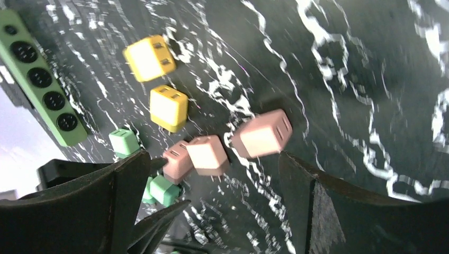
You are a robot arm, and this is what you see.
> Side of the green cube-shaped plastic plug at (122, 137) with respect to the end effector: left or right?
Left.
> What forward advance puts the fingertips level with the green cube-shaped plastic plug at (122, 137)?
144mm.
